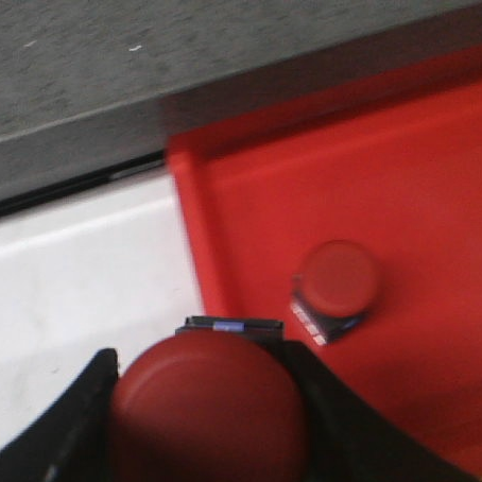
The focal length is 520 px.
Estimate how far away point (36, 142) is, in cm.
29.6
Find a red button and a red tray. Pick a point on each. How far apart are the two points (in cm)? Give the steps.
Red button: at (209, 424), depth ≈ 8.3 cm
Red tray: at (424, 175), depth ≈ 34.5 cm
Offset across the image ≈ 16.5 cm
Depth offset = 34.5 - 8.3 = 26.2 cm
Distance = √(offset across the image² + depth offset²) = √(16.5² + 26.2²) = 31.0 cm
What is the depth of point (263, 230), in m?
0.346
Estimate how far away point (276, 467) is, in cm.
8.1
